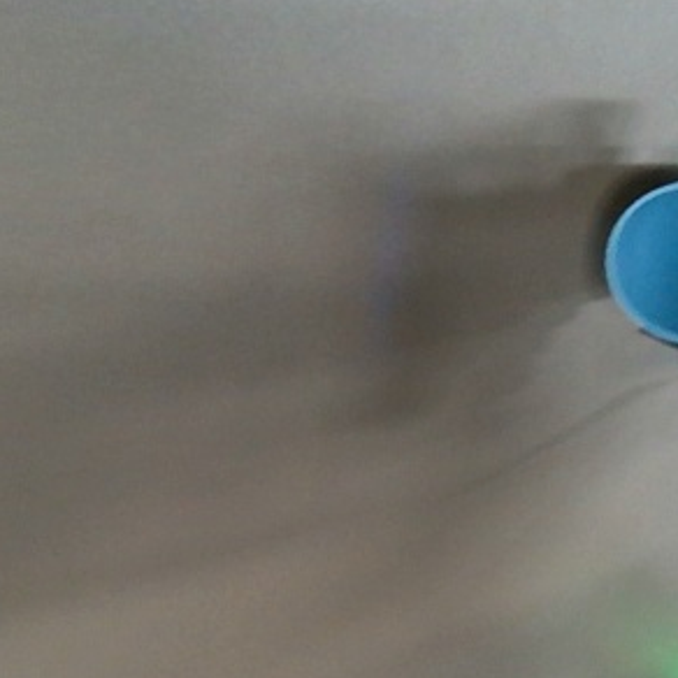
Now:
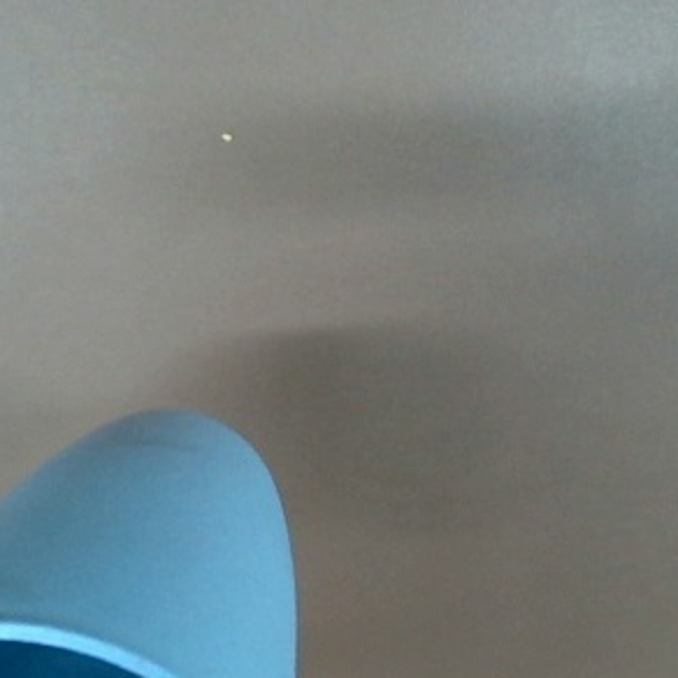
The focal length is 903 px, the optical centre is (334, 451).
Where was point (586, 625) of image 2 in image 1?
out of view
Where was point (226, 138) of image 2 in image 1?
out of view
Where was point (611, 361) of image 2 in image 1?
out of view
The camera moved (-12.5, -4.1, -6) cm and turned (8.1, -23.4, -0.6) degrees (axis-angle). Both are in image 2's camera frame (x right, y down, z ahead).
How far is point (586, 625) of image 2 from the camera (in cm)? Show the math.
Match in image 1: out of view, so can't triangulate
Depth by eye ≈ 40.7 cm
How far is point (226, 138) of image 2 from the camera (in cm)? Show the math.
Match in image 1: out of view, so can't triangulate
Depth by eye ≈ 31.3 cm
